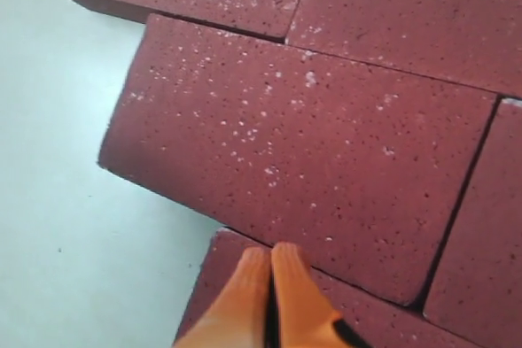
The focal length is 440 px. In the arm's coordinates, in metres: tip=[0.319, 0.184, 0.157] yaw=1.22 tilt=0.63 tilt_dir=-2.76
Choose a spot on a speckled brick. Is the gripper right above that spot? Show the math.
Speckled brick: at (495, 288)
Where the gripper would land: (372, 245)
Offset right in the image ≈ 0.057 m
Offset up in the image ≈ -0.017 m
Image right, in the arm's axes = (cos(yaw), sin(yaw)) = (cos(1.22), sin(1.22)) = (0.344, 0.939)
Image up, in the arm's axes = (-sin(yaw), cos(yaw)) = (-0.939, 0.344)
Move = offset right × image right + offset up × image up = 0.057 × (0.344, 0.939) + (-0.017) × (-0.939, 0.344) = (0.036, 0.048) m
New position = tip + move = (0.319, 0.184) + (0.036, 0.048) = (0.355, 0.232) m
Distance to move = √(0.036² + 0.048²) = 0.060 m
Lined up (within 0.02 m)? 0.060 ≥ 0.02, so no
